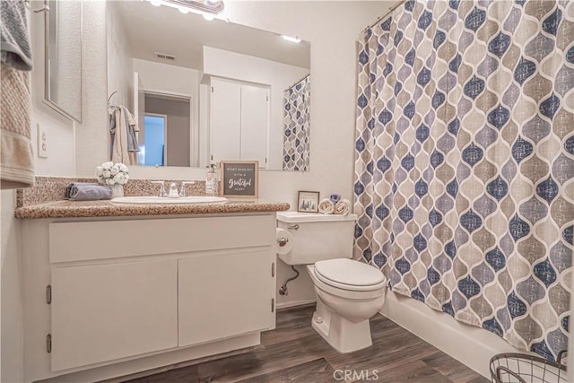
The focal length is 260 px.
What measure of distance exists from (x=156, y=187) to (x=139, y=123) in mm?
394

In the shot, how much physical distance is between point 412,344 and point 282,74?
76.3 inches

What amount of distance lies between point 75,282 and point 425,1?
226 centimetres

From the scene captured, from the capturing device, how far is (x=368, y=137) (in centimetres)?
203

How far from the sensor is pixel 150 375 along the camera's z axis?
1.27m

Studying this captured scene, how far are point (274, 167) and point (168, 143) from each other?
715mm

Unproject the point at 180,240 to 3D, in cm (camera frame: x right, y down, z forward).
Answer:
(-47, 22, 116)

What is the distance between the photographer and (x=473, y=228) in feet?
4.25

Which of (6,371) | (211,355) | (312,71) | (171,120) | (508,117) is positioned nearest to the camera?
(6,371)

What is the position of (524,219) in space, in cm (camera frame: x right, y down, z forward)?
(99, 12, 110)

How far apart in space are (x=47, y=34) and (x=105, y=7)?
0.51 meters

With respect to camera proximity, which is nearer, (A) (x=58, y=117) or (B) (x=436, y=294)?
(A) (x=58, y=117)

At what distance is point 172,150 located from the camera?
1.65m

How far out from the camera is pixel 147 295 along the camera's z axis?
3.68 ft

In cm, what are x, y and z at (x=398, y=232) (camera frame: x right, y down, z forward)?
(73, 27, 172)

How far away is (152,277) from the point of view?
112cm

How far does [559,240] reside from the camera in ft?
3.30

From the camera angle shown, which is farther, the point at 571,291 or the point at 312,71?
the point at 312,71

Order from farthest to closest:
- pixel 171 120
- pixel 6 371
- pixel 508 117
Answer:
pixel 171 120 > pixel 508 117 > pixel 6 371

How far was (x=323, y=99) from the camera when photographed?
2012 millimetres

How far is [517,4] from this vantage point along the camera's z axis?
1.12 metres

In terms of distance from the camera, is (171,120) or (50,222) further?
(171,120)

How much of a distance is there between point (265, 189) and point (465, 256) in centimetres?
124
